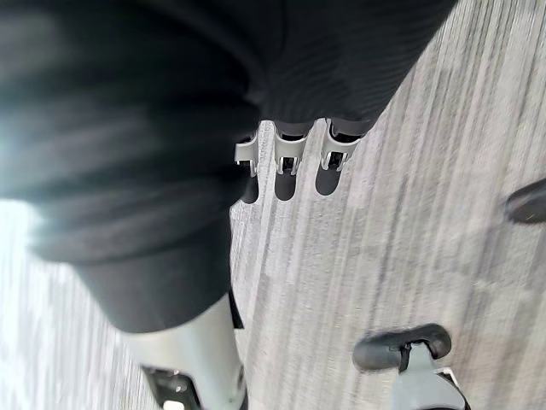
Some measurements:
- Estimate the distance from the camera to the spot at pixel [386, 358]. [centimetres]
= 55.2
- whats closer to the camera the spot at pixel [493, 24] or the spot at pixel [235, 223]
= spot at pixel [493, 24]
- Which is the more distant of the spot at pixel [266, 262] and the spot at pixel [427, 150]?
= spot at pixel [266, 262]
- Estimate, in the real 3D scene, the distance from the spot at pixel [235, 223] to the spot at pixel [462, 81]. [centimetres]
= 61.0
